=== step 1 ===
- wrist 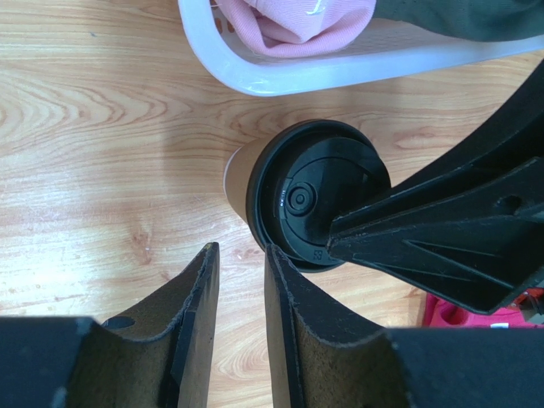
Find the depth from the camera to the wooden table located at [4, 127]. Maybe 21.5 centimeters.
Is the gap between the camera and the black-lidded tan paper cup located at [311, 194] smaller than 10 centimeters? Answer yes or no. no
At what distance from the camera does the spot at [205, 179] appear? The spot at [205, 179] sits about 27.7 centimeters away.
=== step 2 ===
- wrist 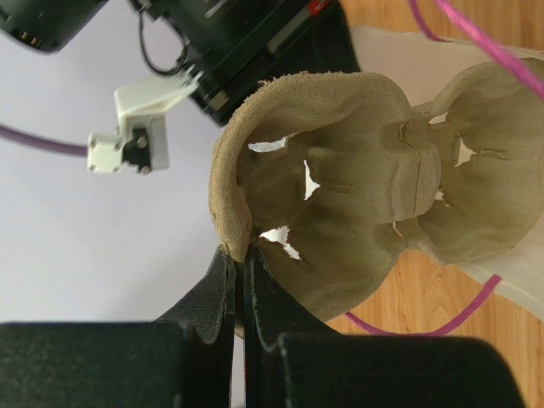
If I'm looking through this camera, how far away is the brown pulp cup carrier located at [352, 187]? Depth: 16.0 centimeters.
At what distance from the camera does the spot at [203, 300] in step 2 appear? 8.7 centimeters from the camera.
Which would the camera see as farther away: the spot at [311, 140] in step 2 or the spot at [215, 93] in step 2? It would be the spot at [215, 93] in step 2.
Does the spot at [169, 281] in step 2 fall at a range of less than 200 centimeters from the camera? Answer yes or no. yes
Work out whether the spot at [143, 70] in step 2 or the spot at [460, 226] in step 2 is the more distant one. The spot at [143, 70] in step 2 lies farther out.
